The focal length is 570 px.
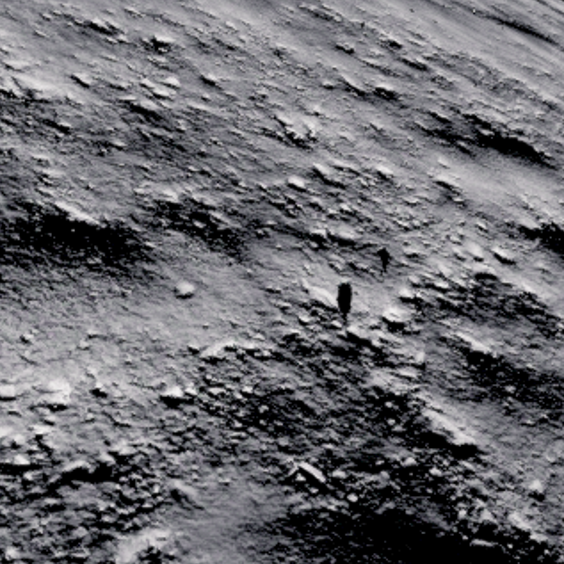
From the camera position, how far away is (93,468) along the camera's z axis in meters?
1.20

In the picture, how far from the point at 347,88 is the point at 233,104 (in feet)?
2.93

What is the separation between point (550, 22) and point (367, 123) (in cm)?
663

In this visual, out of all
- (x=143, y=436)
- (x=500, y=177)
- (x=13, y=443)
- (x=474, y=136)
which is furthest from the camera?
(x=474, y=136)

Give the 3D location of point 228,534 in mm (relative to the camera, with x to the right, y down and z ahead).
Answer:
(-101, 509, 1179)

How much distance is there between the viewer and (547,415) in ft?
5.72

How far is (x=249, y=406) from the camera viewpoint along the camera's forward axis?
142 cm

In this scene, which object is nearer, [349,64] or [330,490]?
[330,490]

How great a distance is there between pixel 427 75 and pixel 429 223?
1.94m

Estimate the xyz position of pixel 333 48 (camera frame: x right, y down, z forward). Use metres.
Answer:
(0.34, -1.48, 3.57)

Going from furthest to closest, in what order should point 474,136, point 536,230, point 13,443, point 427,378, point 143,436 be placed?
point 474,136, point 536,230, point 427,378, point 143,436, point 13,443

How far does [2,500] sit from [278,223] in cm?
120

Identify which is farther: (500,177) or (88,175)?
(500,177)

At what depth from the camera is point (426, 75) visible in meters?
3.85

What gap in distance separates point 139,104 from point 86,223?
78 cm

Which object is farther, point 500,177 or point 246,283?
point 500,177

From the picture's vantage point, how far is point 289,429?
141cm

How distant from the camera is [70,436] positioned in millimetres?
1232

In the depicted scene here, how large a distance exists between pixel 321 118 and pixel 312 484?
1932 millimetres

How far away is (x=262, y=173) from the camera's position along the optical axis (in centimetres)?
223

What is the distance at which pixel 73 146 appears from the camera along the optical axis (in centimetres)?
195

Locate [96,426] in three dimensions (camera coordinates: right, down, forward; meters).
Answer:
(-0.38, 0.30, 1.27)

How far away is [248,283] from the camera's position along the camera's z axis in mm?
1742
